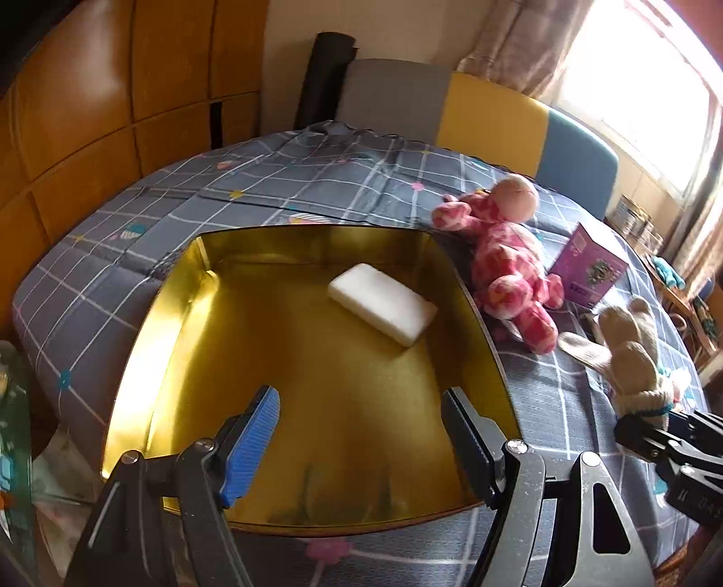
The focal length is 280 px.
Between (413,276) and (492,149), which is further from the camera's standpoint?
(492,149)

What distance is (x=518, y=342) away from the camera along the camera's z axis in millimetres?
276

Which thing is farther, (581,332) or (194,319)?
(581,332)

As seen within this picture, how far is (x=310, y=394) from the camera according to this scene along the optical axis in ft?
0.695

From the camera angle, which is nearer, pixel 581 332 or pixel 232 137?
pixel 581 332

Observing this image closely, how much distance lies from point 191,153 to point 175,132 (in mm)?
126

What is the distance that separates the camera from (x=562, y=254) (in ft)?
1.159

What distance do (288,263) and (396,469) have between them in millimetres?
243

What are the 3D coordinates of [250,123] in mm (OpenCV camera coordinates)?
(-510, -903, 1003)

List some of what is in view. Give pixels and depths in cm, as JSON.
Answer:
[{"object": "gold-lined open box", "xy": [316, 398], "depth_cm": 21.1}, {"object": "white foam block", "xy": [383, 308], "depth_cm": 25.4}, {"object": "pink spotted plush toy", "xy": [510, 267], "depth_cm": 24.3}, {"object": "purple carton", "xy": [589, 267], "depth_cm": 30.6}]

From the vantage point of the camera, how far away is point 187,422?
18.0 cm

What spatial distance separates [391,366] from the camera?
235mm

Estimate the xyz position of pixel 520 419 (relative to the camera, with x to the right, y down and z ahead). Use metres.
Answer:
(0.148, 0.096, 0.211)

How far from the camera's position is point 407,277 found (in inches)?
12.48

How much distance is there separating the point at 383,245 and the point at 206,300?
0.678ft

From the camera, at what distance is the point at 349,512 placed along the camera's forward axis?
6.04 inches

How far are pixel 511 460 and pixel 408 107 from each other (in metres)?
1.023

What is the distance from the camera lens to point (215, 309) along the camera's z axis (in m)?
0.260
